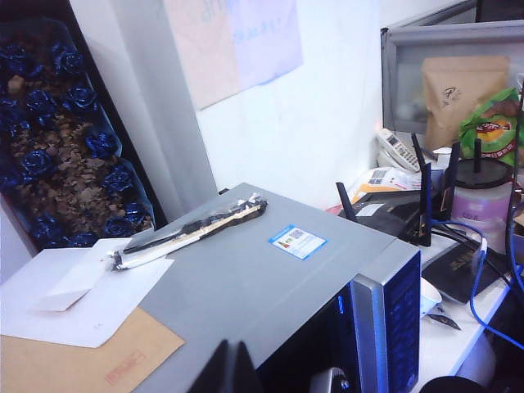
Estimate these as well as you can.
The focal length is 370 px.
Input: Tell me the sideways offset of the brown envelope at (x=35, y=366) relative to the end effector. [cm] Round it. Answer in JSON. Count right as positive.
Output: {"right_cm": -22}
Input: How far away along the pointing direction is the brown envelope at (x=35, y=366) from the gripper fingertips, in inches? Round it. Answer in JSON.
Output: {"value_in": 7}
